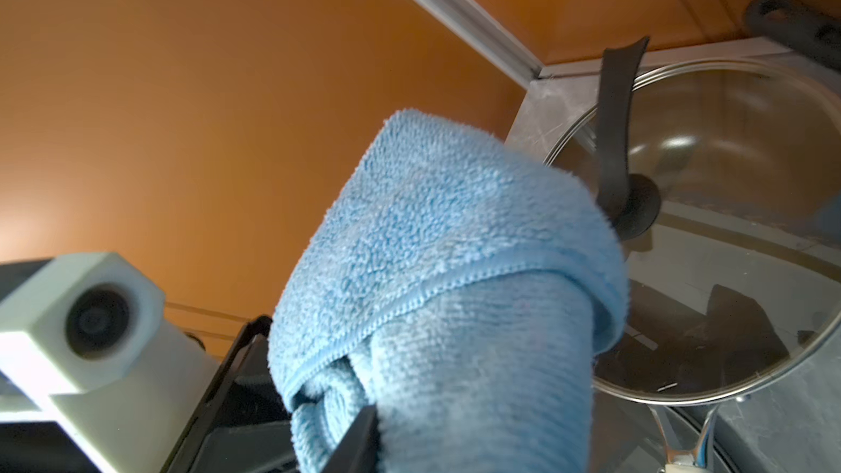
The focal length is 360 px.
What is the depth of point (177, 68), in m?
0.513
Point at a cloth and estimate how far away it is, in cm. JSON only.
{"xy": [452, 305], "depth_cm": 8.5}
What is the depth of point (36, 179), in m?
0.475
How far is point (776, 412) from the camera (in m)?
0.294
